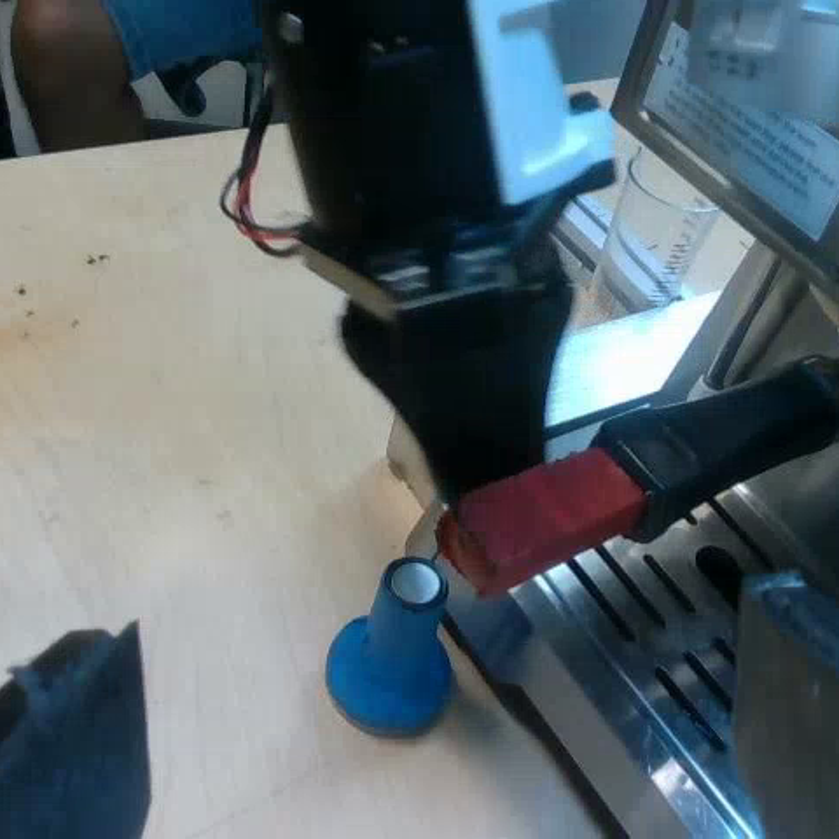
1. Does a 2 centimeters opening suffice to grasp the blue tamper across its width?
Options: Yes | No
No
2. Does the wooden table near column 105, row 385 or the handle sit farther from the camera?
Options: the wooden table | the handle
the wooden table
